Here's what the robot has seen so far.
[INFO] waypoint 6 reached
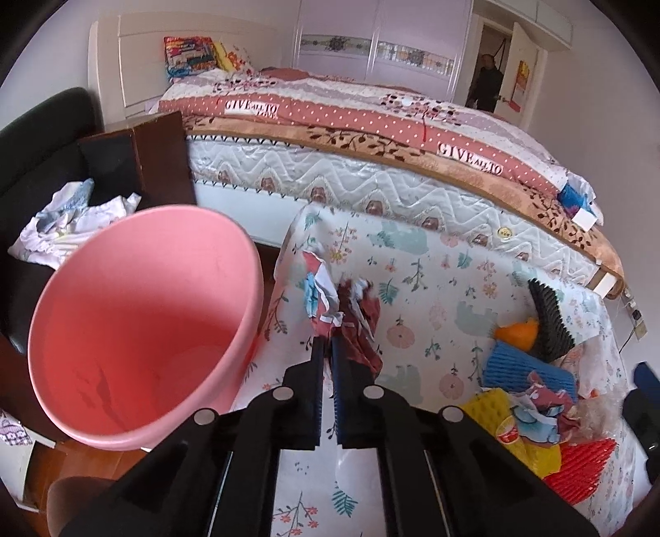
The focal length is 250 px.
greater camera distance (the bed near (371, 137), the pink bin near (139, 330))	The bed.
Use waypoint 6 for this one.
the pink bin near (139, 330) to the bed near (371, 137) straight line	24.1 inches.
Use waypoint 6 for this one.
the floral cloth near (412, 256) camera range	10.0 inches.
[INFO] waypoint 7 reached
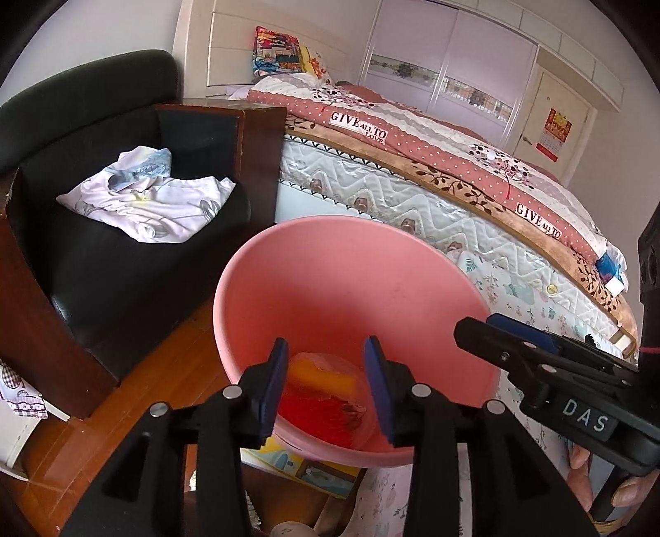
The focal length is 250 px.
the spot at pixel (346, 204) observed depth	29.8 inches.
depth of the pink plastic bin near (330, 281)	11.3 inches.
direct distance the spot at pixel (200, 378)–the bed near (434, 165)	33.6 inches.
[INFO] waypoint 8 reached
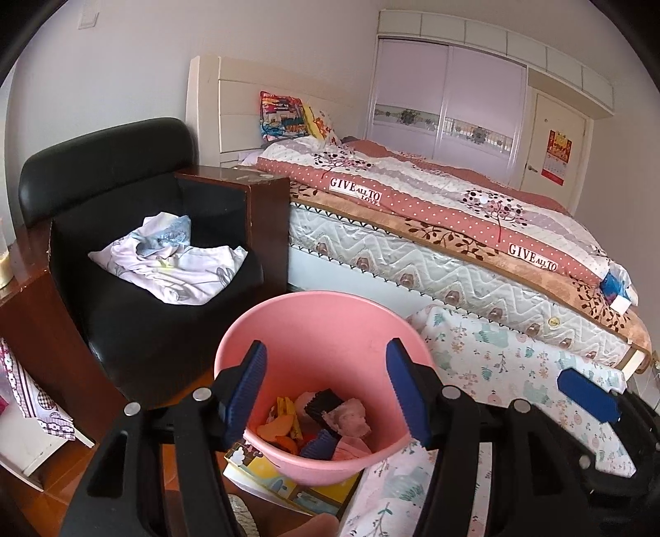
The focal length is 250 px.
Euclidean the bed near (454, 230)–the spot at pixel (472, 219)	2.8 inches.
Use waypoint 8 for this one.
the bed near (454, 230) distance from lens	26.3 inches.
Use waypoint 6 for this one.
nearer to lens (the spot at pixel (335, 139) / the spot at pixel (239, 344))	The spot at pixel (239, 344).
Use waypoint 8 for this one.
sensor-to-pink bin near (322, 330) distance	13.7 inches.
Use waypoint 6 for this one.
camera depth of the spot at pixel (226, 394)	4.9 inches.
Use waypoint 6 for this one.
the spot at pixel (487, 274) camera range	9.9 inches.
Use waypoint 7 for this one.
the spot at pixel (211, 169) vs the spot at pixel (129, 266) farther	The spot at pixel (211, 169).
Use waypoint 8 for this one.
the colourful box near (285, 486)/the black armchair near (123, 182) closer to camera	The colourful box.
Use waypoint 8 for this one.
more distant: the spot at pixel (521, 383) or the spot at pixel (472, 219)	The spot at pixel (472, 219).
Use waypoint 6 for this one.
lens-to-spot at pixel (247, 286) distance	6.3 inches.
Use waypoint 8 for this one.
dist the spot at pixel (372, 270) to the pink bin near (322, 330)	19.9 inches.
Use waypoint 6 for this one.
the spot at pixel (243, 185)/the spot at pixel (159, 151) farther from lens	The spot at pixel (243, 185).
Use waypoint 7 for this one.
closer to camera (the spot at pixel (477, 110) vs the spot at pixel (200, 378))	The spot at pixel (200, 378).
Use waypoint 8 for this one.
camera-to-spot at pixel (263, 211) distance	28.9 inches.
